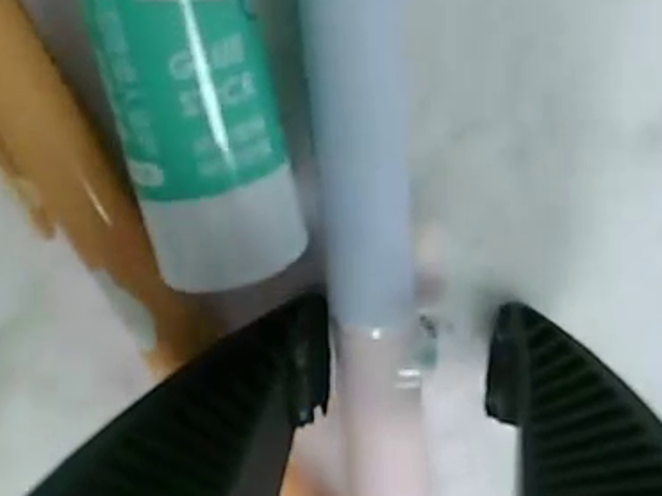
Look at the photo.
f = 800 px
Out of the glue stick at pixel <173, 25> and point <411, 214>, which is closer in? the glue stick at pixel <173, 25>
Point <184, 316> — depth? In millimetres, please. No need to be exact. approximately 123 millimetres
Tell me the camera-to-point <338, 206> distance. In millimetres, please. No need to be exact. approximately 113 millimetres
